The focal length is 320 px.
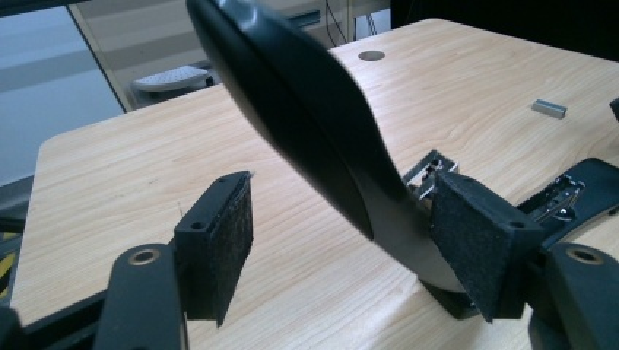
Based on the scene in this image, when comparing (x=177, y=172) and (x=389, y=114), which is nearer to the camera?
(x=177, y=172)

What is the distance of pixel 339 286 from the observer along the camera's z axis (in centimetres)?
25.0

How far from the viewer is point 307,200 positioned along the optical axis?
32.4 centimetres

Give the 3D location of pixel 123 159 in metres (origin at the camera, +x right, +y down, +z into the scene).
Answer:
(-0.243, -0.019, 0.409)

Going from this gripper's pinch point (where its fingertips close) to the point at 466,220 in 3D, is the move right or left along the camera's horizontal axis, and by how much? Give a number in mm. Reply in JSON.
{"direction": "right", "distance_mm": 31}

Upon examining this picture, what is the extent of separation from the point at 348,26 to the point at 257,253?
1.665 metres

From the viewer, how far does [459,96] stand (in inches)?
17.67

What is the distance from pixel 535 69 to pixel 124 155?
2.015ft

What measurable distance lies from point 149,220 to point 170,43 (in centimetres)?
124.8

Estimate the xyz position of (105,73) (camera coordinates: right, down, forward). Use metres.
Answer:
(-0.809, -0.400, 1.245)

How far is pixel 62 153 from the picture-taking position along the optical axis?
1.421ft

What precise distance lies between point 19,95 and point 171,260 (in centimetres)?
147.6

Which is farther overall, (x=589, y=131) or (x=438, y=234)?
(x=589, y=131)

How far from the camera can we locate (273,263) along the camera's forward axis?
0.892 feet

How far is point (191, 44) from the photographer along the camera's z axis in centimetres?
138.0

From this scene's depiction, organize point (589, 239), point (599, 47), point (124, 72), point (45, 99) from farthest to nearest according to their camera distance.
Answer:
point (124, 72)
point (45, 99)
point (599, 47)
point (589, 239)

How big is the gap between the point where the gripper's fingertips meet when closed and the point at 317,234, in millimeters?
184

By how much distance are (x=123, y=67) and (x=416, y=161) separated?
1348 mm

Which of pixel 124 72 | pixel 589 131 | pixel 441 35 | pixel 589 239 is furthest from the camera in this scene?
pixel 124 72

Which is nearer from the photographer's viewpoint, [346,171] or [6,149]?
[346,171]

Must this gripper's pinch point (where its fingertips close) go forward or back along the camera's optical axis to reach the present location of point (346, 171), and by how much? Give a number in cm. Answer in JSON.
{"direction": "back", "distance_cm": 2.7}

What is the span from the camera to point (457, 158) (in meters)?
0.351

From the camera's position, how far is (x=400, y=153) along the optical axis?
366 mm

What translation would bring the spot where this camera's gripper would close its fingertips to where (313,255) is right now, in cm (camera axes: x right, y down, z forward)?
(-0.7, 6.3, 16.1)

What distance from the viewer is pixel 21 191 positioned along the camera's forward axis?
1278mm

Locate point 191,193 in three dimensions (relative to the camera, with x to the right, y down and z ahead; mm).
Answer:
(-130, 21, 349)
